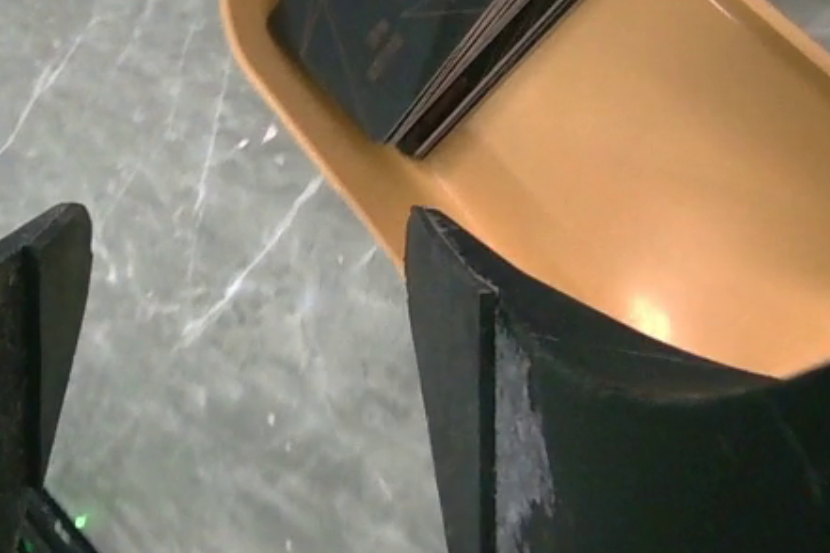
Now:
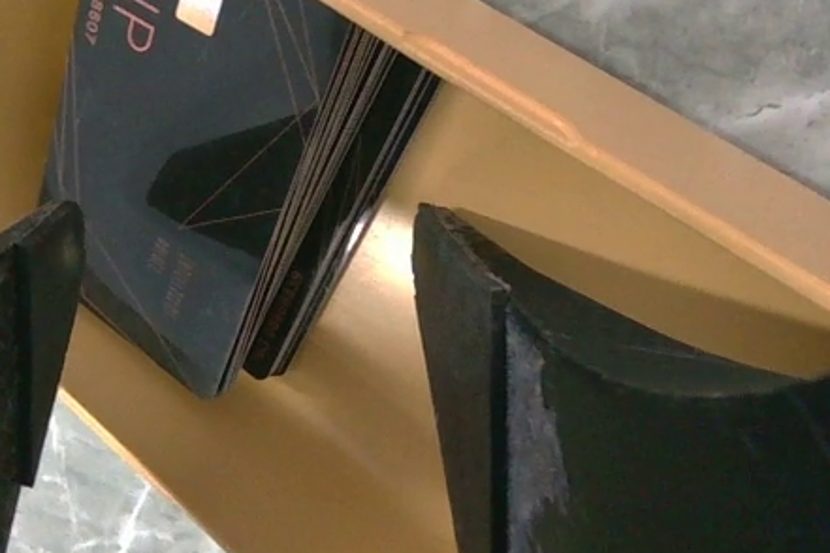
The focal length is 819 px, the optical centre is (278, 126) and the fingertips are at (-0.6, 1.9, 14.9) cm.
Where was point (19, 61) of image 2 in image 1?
out of view
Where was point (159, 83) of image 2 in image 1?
out of view
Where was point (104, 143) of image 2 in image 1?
out of view
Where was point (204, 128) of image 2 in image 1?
out of view
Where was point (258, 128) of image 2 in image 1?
out of view
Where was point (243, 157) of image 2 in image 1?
out of view
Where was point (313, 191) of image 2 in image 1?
[508, 8]
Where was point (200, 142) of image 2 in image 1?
out of view
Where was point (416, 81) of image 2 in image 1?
out of view
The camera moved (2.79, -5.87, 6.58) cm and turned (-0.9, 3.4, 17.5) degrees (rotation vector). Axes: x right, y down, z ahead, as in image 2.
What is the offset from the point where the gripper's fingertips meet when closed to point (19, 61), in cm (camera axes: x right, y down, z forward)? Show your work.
In image 1: out of view, so can't triangulate
Depth ≈ 16.6 cm
Right of the camera = (x − centre x) × depth ÷ focal length = (19 − 278) × 16.6 ÷ 819 = -5.2 cm
Down from the camera = (y − centre y) × depth ÷ focal length = (61 − 126) × 16.6 ÷ 819 = -1.3 cm
Offset = (right, down, depth) − fingertips = (-5.2, -1.3, 16.6) − (-0.6, 1.9, 14.9) = (-4.6, -3.2, 1.7) cm
Between the fingers? no
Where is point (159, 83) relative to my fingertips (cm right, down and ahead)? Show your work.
In image 1: out of view, so can't triangulate
Depth ≈ 14.9 cm
Right of the camera = (x − centre x) × depth ÷ focal length = (159 − 278) × 14.9 ÷ 819 = -2.2 cm
Down from the camera = (y − centre y) × depth ÷ focal length = (83 − 126) × 14.9 ÷ 819 = -0.8 cm
Offset = (right, down, depth) − fingertips = (-2.2, -0.8, 14.9) − (-0.6, 1.9, 14.9) = (-1.6, -2.7, 0.0) cm
Between the fingers? no
